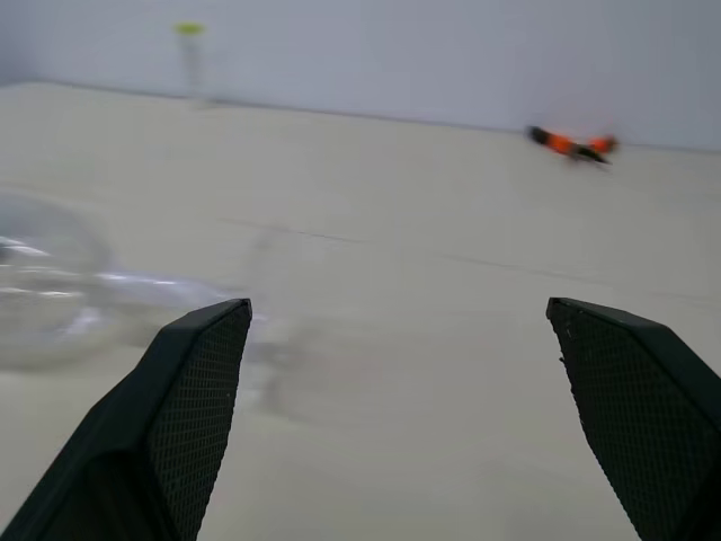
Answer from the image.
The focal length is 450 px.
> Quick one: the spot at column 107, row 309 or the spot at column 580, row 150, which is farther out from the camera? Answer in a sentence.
Of the spot at column 580, row 150 and the spot at column 107, row 309, the one with the larger depth is the spot at column 580, row 150.
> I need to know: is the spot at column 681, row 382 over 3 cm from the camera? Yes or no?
Yes
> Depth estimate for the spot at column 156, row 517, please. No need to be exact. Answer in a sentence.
The spot at column 156, row 517 is at a depth of 6 cm.
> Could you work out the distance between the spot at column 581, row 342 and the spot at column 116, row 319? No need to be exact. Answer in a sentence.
Taking depth into account, the spot at column 581, row 342 and the spot at column 116, row 319 are 24 cm apart.
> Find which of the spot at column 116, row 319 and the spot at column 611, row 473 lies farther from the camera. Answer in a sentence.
Ranking the spot at column 116, row 319 and the spot at column 611, row 473 by depth, the farther comes out as the spot at column 116, row 319.
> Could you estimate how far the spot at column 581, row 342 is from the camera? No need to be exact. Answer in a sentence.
The range from the camera to the spot at column 581, row 342 is 9 cm.
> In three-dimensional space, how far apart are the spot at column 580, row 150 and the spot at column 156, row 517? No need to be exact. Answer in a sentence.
distance from the spot at column 580, row 150 to the spot at column 156, row 517 is roughly 59 cm
